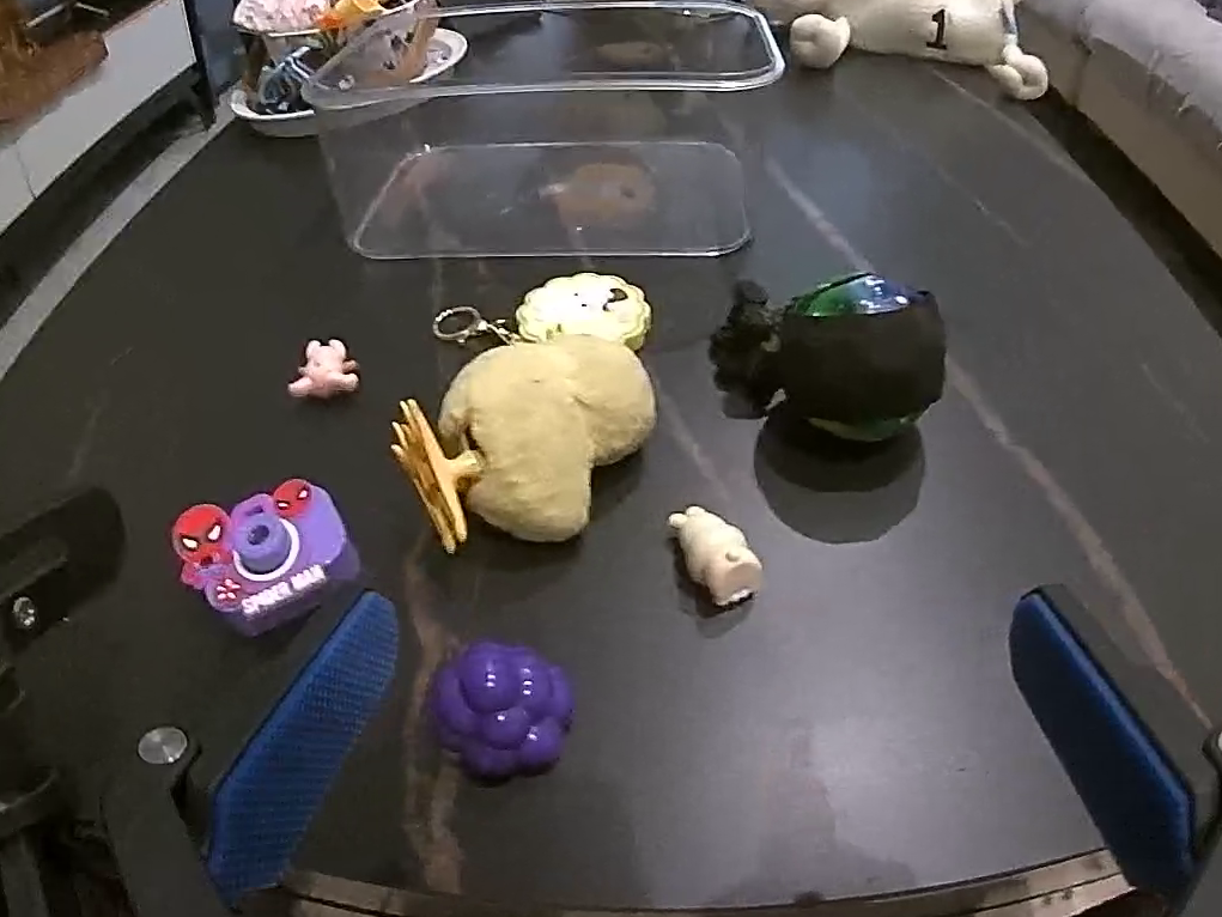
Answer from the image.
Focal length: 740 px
Question: For someone standing behind the camera and facing the same way, is the white plush bear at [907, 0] to their right or left of the tan plush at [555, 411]?
Answer: right

Question: Is the strip of image to the left of the white plush bear wider than the strip to its right?
Answer: yes

Question: To crop the purple grape toy out of the photo while keeping the tan plush, which edge should you trim from: top or bottom?
Answer: bottom

Question: If the camera's near clipping plane were pushed steadily outward, which of the purple grape toy or the white plush bear would get clipped first?
Answer: the purple grape toy

Question: With two side-by-side cameras at this spot, which would have the bigger pixel offset between views: the white plush bear or the purple grape toy?
Answer: the purple grape toy

